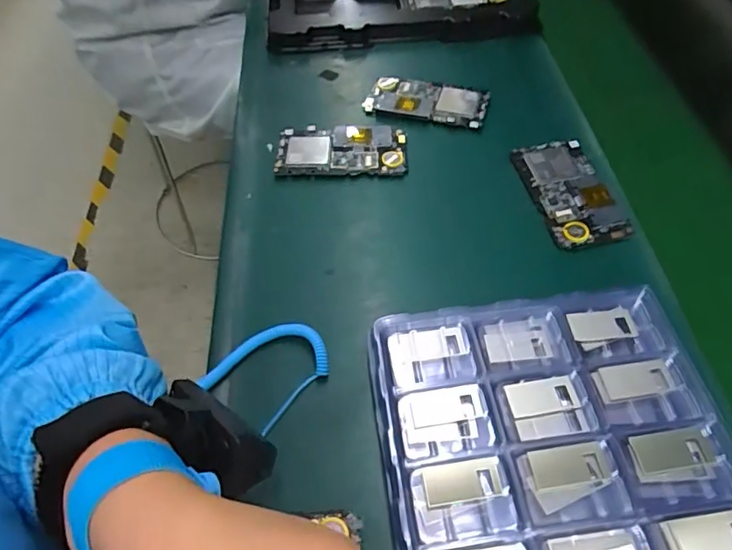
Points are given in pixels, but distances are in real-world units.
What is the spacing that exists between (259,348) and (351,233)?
135mm

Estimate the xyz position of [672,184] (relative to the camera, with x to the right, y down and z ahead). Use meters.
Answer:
(0.467, -0.137, 0.815)

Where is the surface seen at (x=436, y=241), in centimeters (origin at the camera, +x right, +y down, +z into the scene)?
(6.1, -2.9, 46.0)

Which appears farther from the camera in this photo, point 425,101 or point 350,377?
point 425,101

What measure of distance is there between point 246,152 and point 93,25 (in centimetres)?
48.7

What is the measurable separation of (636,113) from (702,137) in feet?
0.345

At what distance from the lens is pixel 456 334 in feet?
1.229

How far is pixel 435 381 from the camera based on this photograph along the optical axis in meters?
0.355

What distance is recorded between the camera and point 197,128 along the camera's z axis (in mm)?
964

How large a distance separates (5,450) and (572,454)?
293 mm

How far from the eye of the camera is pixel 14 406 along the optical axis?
23.0 centimetres

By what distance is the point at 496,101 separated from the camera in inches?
22.51

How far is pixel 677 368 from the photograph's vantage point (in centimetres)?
35.0

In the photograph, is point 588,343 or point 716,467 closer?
point 716,467

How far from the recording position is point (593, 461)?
0.315 metres

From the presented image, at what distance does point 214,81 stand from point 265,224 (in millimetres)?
504

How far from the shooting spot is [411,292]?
1.410 ft

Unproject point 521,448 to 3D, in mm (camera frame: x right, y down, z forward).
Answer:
(94, 105, 321)

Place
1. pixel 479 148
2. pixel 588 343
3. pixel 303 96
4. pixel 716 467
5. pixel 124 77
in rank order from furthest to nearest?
pixel 124 77, pixel 303 96, pixel 479 148, pixel 588 343, pixel 716 467

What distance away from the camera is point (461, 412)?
33.9 centimetres

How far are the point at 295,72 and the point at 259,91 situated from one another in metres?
0.057

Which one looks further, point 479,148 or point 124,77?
point 124,77

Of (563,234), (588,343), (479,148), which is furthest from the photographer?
(479,148)
